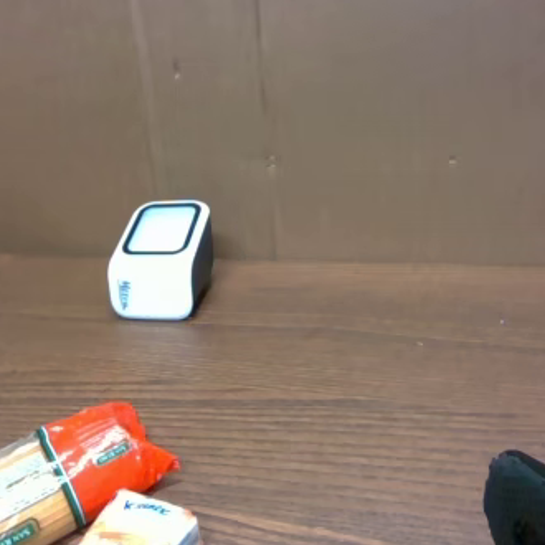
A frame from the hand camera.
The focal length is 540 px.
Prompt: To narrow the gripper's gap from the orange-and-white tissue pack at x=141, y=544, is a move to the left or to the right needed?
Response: left

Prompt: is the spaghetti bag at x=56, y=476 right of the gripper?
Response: no

